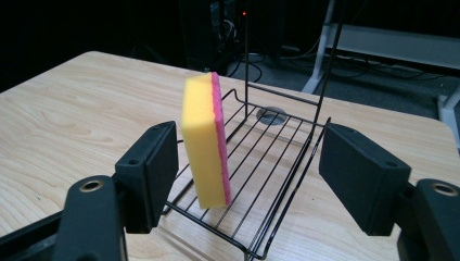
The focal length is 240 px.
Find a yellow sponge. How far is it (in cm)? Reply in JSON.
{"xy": [204, 143], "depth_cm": 17.1}
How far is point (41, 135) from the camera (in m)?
0.39
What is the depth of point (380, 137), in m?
0.33
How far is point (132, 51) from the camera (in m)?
1.54
